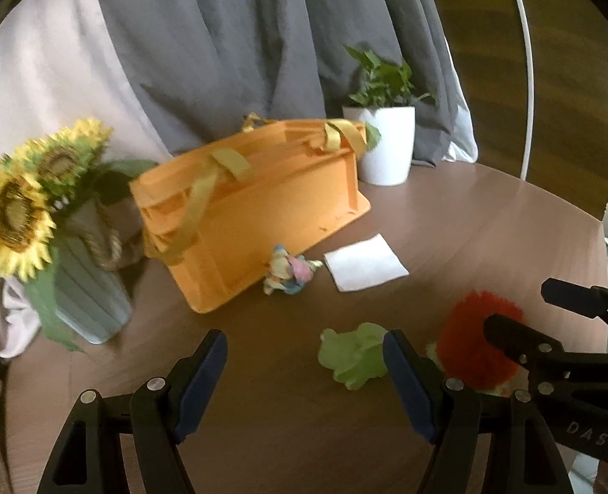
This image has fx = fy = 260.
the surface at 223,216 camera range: 23.7 cm.
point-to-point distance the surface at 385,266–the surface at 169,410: 26.1 cm.
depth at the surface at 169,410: 6.0 cm.
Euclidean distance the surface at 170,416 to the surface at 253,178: 21.6 cm.
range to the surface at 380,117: 38.1 cm.
